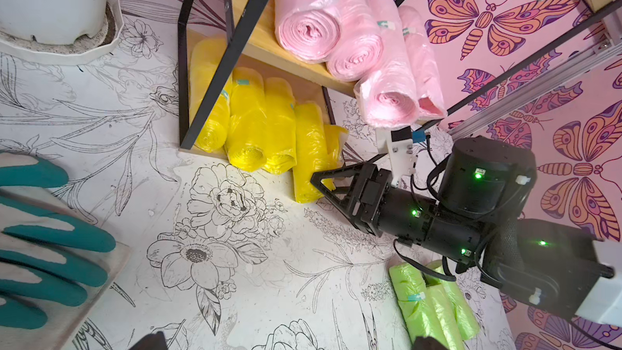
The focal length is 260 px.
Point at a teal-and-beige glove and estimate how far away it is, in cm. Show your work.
Position in the image: (10, 247)
Edge pixels: (22, 155), (22, 327)
Span in pixels = 327 - 155 = 172 px
Actual span ≈ 12.8 cm
Depth = focal length · actual span / span in pixels = 260 · 12.8 / 172 = 19.3 cm
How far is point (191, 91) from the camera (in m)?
0.33
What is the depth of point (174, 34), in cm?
39.4
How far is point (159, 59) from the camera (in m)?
0.36
